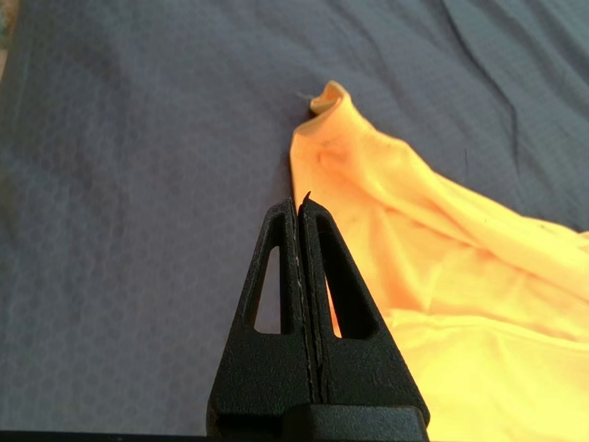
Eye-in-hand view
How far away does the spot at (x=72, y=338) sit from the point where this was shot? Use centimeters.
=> I'd estimate 18.1 cm.
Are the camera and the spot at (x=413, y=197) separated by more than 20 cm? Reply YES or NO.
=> YES.
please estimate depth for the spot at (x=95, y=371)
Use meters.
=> 0.182 m from the camera.
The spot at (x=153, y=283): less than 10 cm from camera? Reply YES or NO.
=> NO.
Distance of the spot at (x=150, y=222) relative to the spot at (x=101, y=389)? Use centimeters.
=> Best guess: 8.5 cm.
